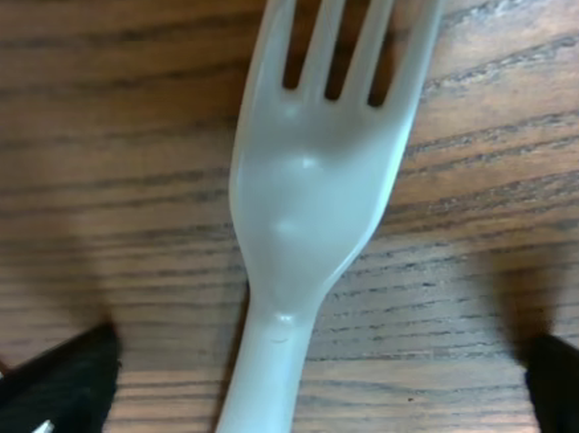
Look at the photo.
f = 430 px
**how far the white plastic fork located at (318,146) from gripper fingers
A rough figure will do.**
5 cm

**Shift needed to aim at the white handle located at (277,334), excluding any forward motion? A rough figure will do.**
1 cm to the left and 1 cm up

